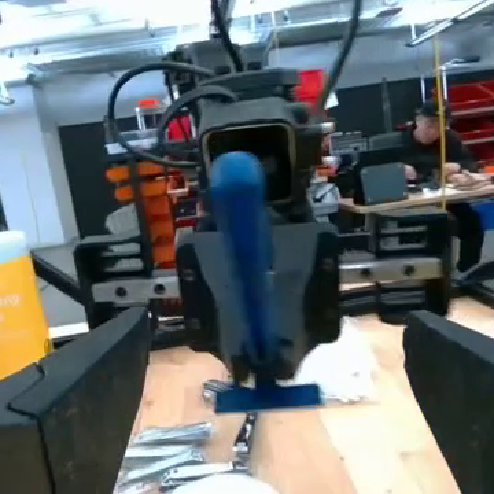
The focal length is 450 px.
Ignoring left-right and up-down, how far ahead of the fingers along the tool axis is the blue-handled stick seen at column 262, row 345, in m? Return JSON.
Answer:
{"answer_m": 0.034}
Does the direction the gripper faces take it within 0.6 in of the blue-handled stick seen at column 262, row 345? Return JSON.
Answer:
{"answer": false}
